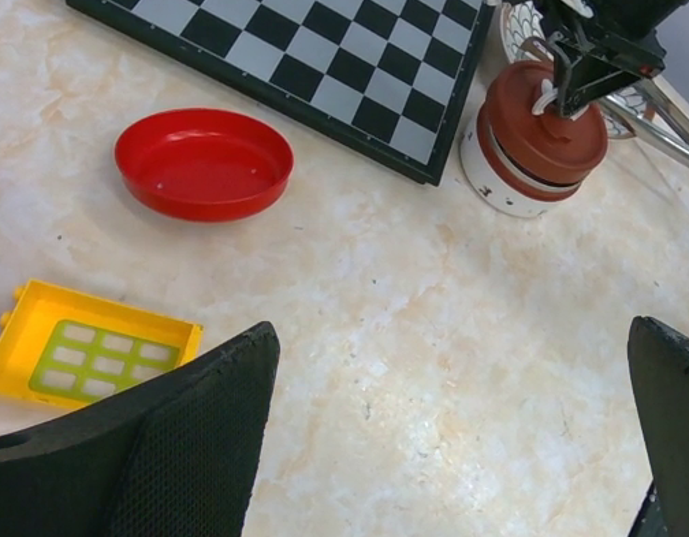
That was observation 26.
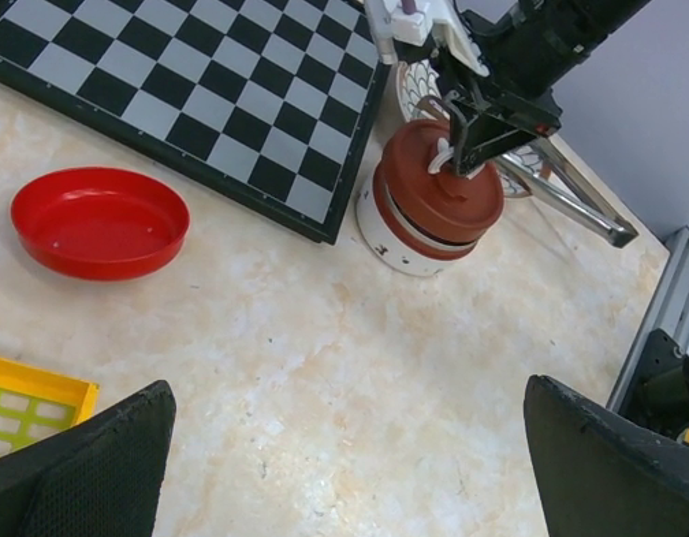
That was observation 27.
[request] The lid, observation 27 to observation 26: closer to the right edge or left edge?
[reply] right edge
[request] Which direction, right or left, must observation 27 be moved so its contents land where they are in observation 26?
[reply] right
